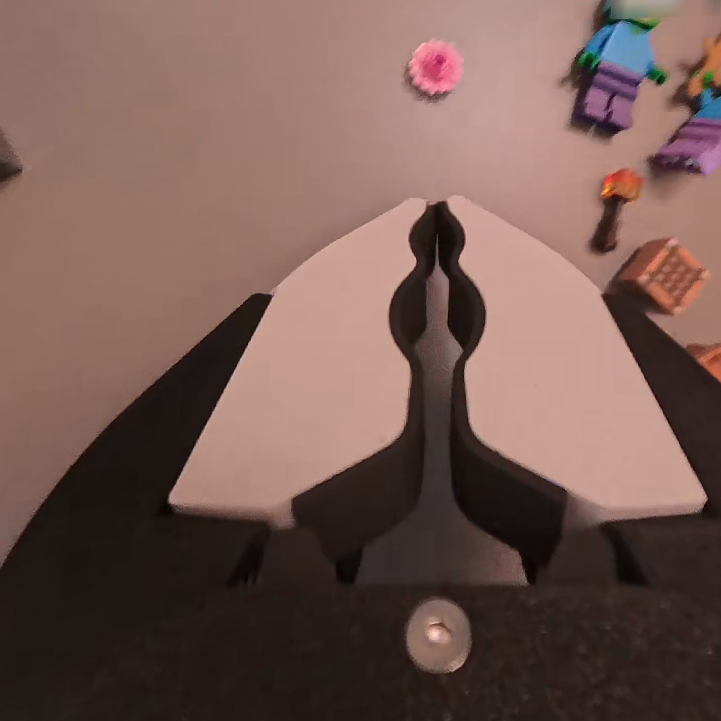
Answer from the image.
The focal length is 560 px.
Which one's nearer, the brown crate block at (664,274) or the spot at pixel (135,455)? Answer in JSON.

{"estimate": "spot at pixel (135,455)"}

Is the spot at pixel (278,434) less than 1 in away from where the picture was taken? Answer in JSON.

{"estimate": false}

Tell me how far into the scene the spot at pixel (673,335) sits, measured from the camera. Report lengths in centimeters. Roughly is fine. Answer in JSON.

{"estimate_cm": 16}

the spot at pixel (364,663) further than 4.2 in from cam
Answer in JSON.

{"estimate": false}

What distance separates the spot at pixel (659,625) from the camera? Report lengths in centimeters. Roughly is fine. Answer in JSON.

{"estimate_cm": 5}

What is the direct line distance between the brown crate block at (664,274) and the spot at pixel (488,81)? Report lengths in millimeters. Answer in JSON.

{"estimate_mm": 76}

